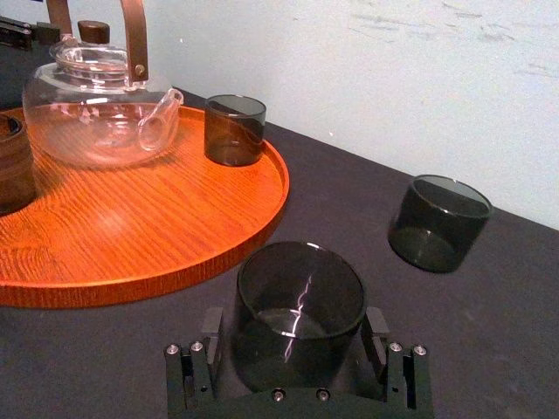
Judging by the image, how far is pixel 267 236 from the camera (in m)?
0.288

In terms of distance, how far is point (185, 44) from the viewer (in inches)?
22.45

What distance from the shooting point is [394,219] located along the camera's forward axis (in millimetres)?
318

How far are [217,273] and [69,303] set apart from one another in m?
0.091

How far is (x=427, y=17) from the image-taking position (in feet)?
1.233

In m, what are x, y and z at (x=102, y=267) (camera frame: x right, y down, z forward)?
(-0.121, 0.036, 0.232)

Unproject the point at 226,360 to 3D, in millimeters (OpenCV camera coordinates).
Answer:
(-31, 82, 192)

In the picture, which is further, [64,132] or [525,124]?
[525,124]

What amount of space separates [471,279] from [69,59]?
15.66 inches

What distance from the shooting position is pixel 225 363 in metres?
0.191

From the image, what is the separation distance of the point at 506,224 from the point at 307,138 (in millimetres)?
273

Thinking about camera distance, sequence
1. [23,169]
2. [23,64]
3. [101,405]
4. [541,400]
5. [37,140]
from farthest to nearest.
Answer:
[23,64], [37,140], [23,169], [541,400], [101,405]

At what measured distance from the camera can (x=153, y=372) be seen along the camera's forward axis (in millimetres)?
182

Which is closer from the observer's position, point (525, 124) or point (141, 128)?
point (141, 128)

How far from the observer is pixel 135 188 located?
0.319m

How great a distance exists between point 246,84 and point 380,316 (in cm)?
45.9

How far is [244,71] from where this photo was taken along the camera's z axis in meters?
0.530

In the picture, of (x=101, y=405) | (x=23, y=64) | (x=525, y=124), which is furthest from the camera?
(x=23, y=64)

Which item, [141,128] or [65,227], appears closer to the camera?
[65,227]

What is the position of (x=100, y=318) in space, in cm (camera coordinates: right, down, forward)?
(-10.8, 6.2, 20.4)

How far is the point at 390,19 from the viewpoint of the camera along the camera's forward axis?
39.6 centimetres

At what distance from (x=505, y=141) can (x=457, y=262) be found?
193 mm

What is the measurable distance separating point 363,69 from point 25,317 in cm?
42.4
